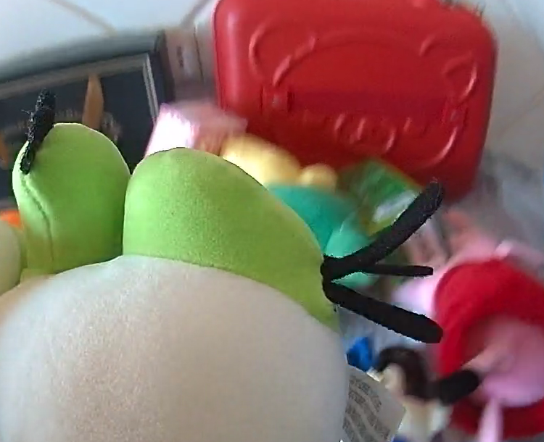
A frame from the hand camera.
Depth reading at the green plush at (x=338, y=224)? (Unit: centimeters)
~31.8 centimetres

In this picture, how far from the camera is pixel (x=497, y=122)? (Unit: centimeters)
~62.6 centimetres

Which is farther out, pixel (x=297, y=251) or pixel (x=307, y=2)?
pixel (x=307, y=2)

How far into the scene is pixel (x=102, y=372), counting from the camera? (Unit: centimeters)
~7.9 centimetres

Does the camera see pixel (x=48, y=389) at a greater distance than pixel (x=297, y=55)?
no

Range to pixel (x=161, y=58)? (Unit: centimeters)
~44.3 centimetres

